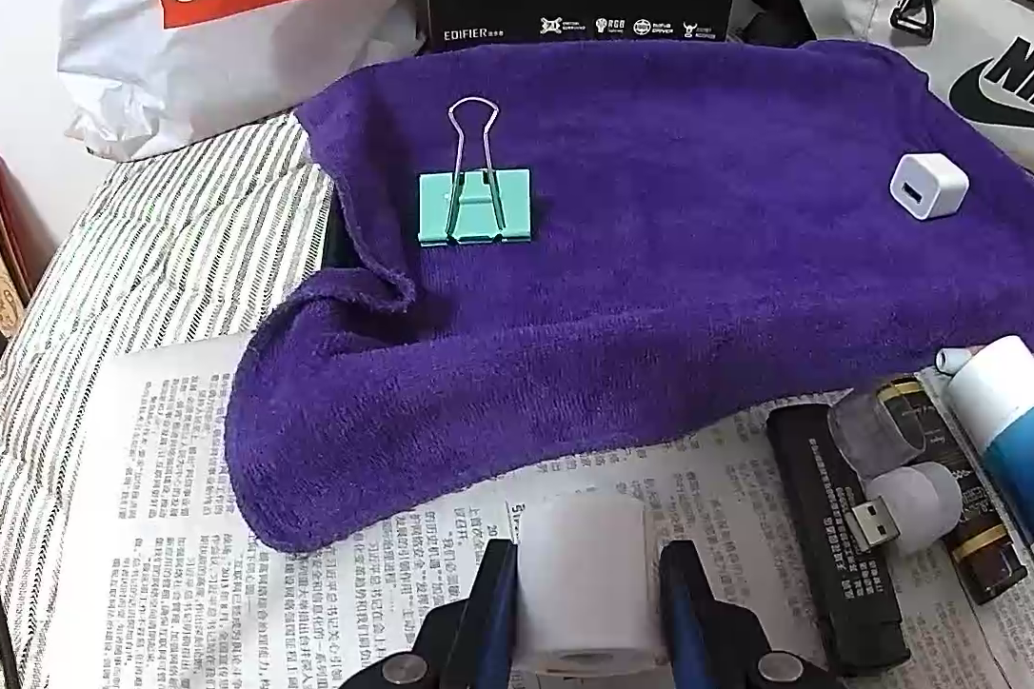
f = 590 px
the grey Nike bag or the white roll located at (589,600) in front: white roll
